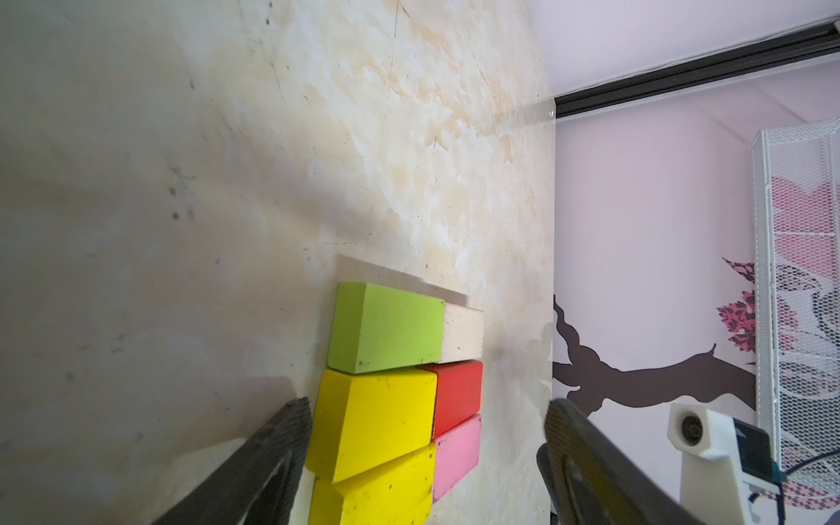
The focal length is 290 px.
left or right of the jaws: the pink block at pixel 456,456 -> Right.
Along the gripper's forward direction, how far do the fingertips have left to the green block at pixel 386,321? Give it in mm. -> 24 millimeters.
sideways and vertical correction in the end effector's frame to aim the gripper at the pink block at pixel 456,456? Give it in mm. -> Right by 18 millimeters, then down by 77 millimeters.
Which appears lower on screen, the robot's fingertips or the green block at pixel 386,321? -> The robot's fingertips.
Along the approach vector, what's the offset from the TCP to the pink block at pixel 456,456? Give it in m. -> 0.033 meters.
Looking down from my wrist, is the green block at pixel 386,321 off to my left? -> Yes.
